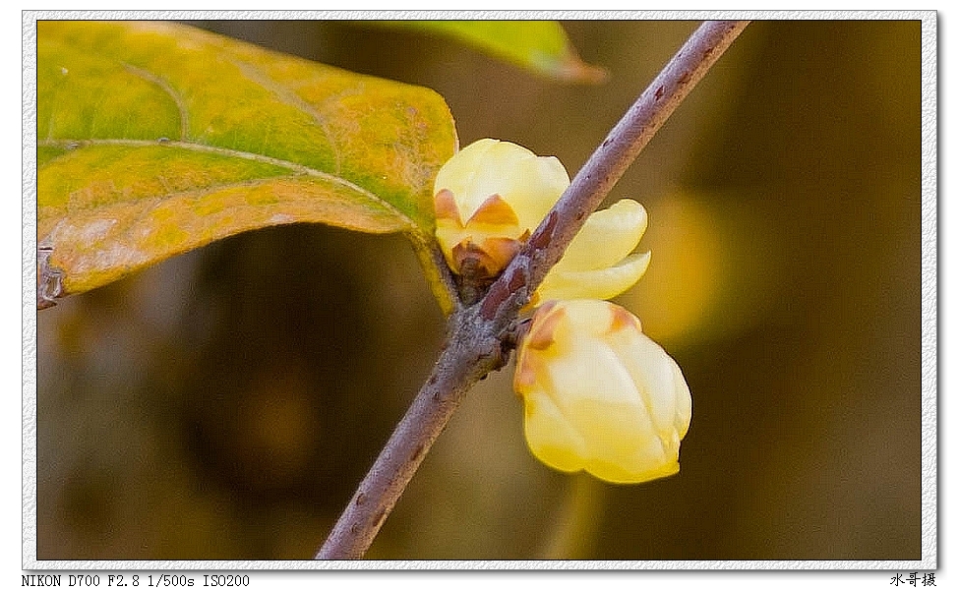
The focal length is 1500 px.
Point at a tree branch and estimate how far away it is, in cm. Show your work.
Location: (512, 292)
Endpoints: (324, 556), (717, 21)
Size in the image = sqrt((717 - 324)^2 + (556 - 21)^2) = 664 px
True size: about 5.4 cm
Depth = focal length * true size / size in the image = 1500 * 5.4 / 664 = 12.2 cm
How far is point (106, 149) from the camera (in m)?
0.138
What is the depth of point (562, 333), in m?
0.121
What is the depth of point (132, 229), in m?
0.133
